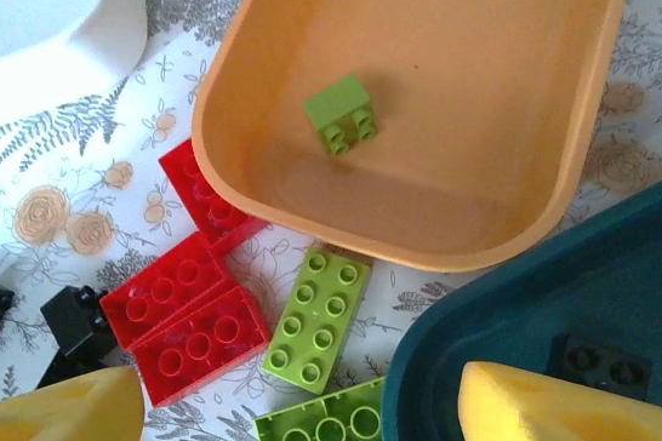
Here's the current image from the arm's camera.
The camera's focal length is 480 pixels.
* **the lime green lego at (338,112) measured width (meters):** 0.030
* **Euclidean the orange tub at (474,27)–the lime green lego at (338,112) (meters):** 0.105
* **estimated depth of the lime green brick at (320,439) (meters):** 0.204
